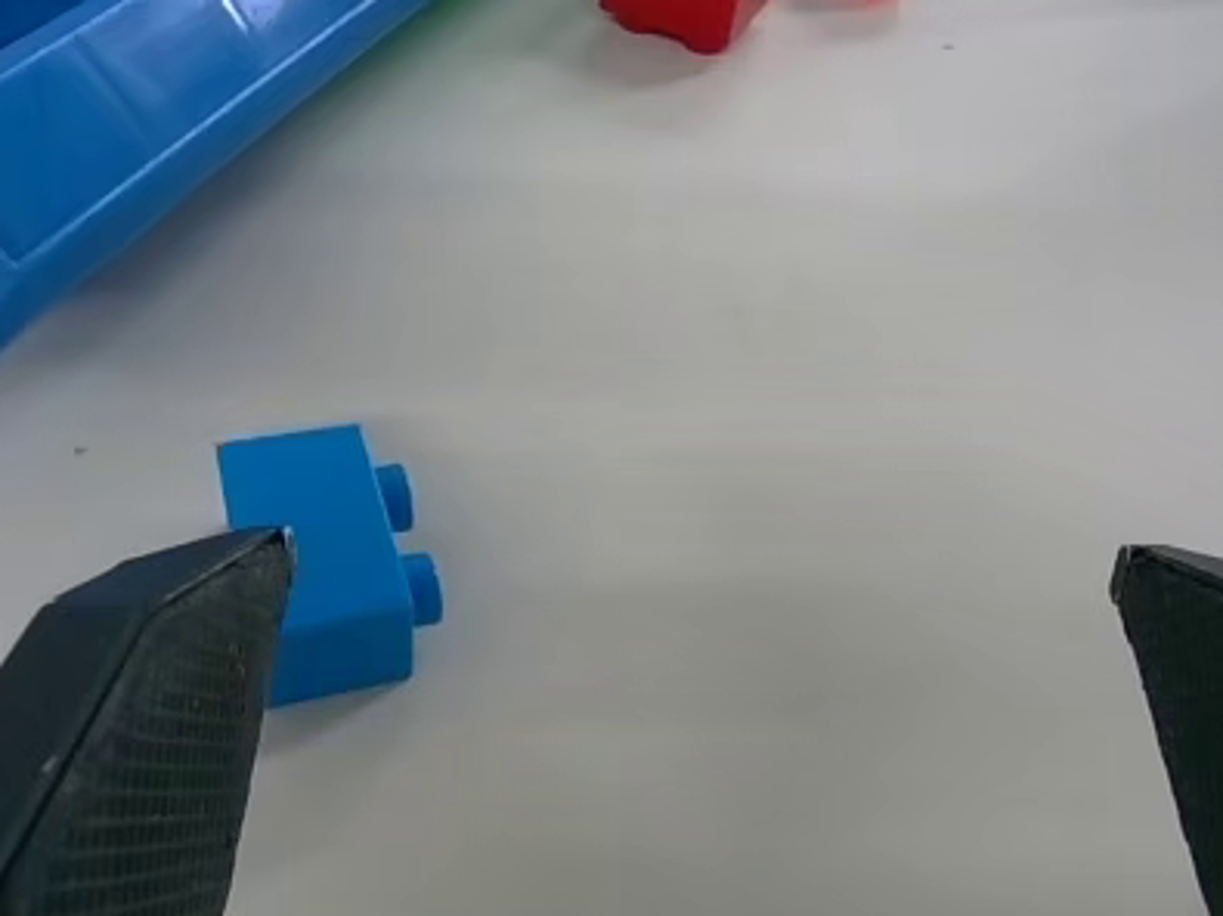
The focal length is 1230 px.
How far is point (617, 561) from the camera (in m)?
0.172
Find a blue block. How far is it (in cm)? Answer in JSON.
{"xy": [329, 555], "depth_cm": 14.6}
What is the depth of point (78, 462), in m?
0.176
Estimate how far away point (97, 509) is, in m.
0.171
